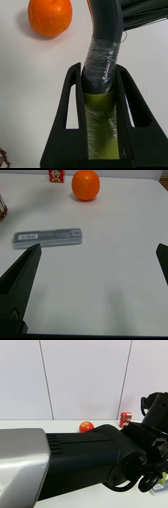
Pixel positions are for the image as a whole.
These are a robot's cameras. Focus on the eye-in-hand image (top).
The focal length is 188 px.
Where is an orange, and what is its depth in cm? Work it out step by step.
Position in the image: (49, 12)
Endpoints: (28, 12), (72, 12)
Span in pixels = 72 - 28 = 44 px
Actual span ≈ 7.0 cm
Depth = focal length * actual span / span in pixels = 188 * 7.0 / 44 = 29.9 cm
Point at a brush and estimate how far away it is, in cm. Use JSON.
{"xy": [100, 122], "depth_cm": 11.2}
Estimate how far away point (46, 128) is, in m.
0.272
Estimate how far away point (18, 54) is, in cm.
31.6
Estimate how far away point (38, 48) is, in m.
0.331
